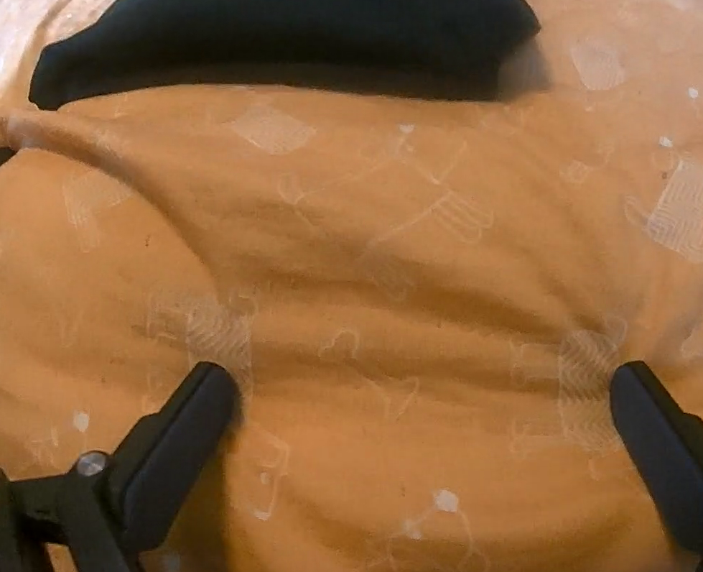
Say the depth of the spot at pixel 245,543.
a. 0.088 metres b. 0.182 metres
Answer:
a. 0.088 metres
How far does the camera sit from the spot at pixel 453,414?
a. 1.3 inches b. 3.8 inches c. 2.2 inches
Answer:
b. 3.8 inches
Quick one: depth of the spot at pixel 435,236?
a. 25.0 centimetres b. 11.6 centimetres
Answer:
b. 11.6 centimetres
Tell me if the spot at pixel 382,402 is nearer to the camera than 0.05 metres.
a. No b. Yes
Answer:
a. No
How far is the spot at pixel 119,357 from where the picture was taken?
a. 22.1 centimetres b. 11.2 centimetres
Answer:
b. 11.2 centimetres
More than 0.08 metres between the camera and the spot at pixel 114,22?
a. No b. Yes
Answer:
b. Yes
